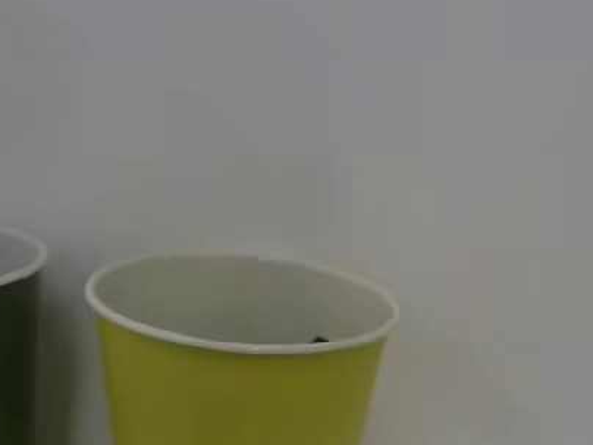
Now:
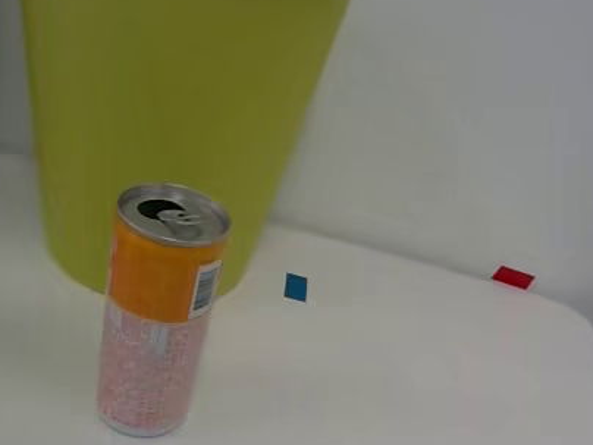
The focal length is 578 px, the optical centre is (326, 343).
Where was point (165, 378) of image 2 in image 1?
out of view
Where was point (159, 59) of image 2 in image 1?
[224, 431]
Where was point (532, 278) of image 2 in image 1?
out of view
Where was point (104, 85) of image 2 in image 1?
out of view
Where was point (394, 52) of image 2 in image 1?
[436, 333]
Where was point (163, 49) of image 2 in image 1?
[227, 423]
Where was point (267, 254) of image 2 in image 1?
out of view
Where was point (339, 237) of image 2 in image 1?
out of view
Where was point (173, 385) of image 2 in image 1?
out of view
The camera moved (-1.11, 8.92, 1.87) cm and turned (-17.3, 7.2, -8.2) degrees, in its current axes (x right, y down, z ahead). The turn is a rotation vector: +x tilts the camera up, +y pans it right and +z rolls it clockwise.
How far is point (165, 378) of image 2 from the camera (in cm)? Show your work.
In image 1: out of view, so can't triangulate
Depth by eye ≈ 29.9 cm
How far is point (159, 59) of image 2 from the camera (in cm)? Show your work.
In image 1: (224, 431)
Lens distortion: small
Without the rotation = (224, 431) rotated by (17.3, -7.2, 8.2) degrees = (147, 234)
Shift in y = 234 - 59 = 175 px
Pixels from centre = 234 - 343 = -109 px
Depth = (focal length × move down - pixels from centre × move ahead) / shift = (578 × 8.92 - (-109) × 1.87) / 175 = (5155.76 - (-203.83)) / 175 = 5359.59 / 175 = 30.6 cm
